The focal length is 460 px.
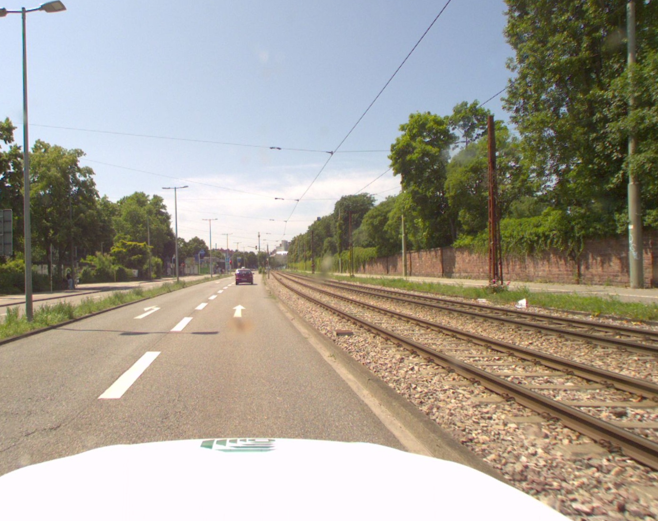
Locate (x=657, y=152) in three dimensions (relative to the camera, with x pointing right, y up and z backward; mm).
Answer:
(10575, 3557, -18166)

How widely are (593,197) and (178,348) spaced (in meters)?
18.9

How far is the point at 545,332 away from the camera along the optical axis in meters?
9.69

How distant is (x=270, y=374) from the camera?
637 centimetres

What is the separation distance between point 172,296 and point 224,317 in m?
12.9

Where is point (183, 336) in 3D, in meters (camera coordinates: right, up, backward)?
(-3.26, -1.65, -9.69)

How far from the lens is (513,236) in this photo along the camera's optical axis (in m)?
28.0

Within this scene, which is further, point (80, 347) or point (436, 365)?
point (80, 347)

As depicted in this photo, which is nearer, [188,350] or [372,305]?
[188,350]

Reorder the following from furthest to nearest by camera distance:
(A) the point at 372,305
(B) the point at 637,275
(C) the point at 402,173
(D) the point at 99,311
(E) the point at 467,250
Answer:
1. (C) the point at 402,173
2. (E) the point at 467,250
3. (B) the point at 637,275
4. (A) the point at 372,305
5. (D) the point at 99,311

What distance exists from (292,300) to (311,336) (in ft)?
32.7

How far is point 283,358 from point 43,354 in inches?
166

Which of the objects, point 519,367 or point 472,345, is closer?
point 519,367

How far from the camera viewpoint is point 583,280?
22974mm

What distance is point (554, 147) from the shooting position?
2239 centimetres

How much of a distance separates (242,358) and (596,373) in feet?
15.2

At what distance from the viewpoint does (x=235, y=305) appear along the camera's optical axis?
18190mm

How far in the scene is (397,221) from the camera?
4732 cm

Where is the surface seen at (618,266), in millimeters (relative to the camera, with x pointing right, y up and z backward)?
(11032, -254, -21203)

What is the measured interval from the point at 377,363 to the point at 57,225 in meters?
42.8

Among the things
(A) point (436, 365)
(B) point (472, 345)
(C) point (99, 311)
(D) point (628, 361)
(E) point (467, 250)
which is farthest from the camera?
(E) point (467, 250)

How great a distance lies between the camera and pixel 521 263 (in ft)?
91.1

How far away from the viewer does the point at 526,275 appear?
27.4 metres
